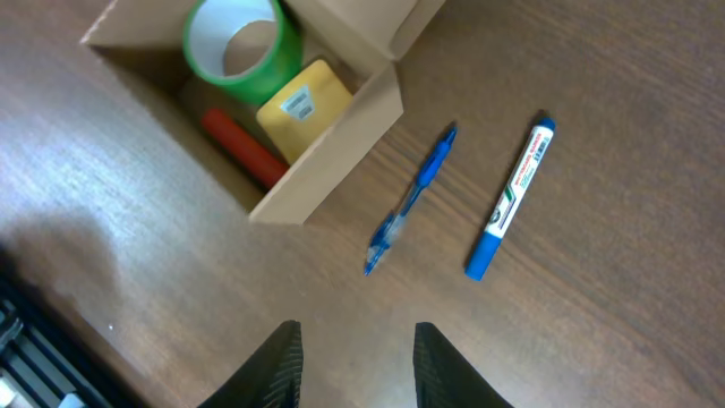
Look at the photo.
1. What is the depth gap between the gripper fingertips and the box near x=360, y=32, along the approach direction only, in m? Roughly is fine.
0.18 m
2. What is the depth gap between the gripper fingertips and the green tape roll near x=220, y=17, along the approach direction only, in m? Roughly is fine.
0.30 m
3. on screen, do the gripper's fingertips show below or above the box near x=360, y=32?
Below
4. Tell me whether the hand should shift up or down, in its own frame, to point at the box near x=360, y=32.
Up
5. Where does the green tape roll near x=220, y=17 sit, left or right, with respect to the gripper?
Left
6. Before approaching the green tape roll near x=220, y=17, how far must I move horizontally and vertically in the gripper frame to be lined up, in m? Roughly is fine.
0.13 m left / 0.09 m up
